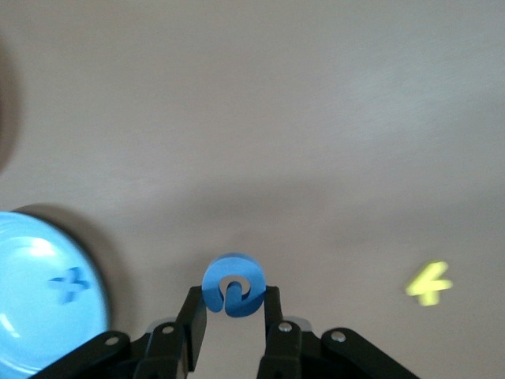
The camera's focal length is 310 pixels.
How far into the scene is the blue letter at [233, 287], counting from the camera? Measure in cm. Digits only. 15
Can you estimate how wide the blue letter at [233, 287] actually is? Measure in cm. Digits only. 3
